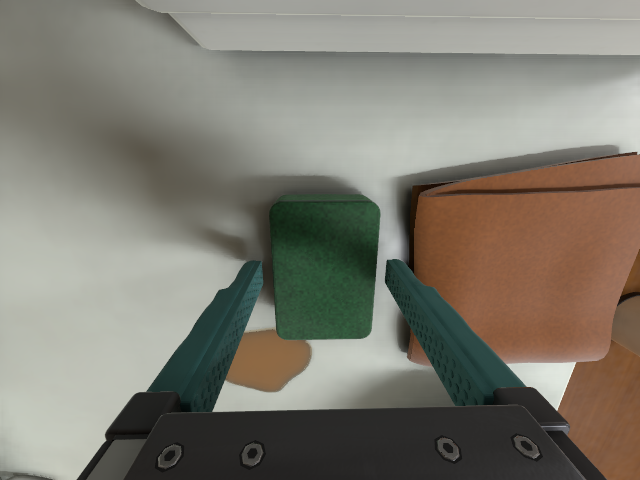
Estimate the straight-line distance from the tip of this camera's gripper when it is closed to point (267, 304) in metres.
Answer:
0.06

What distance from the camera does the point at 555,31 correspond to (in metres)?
0.11

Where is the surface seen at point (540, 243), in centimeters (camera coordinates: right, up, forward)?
(14.5, -0.2, 16.5)

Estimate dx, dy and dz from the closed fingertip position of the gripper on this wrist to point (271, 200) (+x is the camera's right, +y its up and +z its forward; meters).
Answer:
(-0.036, 0.048, 0.006)

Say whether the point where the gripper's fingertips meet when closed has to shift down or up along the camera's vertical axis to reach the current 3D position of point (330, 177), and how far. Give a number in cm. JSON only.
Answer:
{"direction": "up", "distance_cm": 6.3}

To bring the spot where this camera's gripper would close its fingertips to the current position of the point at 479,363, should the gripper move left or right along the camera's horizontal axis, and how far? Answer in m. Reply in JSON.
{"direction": "right", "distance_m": 0.048}

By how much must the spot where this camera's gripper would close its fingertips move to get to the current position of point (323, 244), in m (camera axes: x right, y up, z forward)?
(-0.001, 0.018, -0.017)

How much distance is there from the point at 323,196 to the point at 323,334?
9.2cm

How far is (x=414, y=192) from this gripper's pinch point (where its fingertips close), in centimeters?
8.0

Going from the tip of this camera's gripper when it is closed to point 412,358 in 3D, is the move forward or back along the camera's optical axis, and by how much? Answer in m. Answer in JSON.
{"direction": "forward", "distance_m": 0.033}

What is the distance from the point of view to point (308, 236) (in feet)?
0.48

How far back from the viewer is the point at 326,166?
16.7 cm

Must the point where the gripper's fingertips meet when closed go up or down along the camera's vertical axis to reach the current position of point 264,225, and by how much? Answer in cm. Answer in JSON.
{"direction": "up", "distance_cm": 3.1}

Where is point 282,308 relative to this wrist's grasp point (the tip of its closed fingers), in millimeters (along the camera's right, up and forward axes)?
(-27, -23, -4)

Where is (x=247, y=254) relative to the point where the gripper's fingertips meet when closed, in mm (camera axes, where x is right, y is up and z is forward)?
(-56, 10, 18)

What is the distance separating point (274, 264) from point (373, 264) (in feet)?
0.20

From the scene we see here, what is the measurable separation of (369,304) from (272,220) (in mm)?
82

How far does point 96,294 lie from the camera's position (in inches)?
7.53

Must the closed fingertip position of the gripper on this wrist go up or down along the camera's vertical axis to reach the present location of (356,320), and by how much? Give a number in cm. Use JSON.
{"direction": "down", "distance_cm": 3.2}

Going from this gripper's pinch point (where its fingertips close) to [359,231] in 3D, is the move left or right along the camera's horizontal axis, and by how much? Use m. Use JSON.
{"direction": "right", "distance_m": 0.020}
